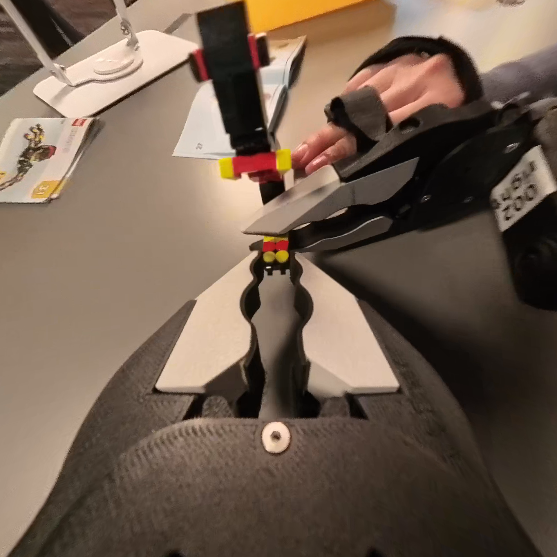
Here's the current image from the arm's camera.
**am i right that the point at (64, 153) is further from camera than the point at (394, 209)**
Yes

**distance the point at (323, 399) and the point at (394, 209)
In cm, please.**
13.8 cm

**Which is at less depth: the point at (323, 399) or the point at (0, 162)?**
The point at (323, 399)

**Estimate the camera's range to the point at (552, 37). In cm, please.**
28.9 cm

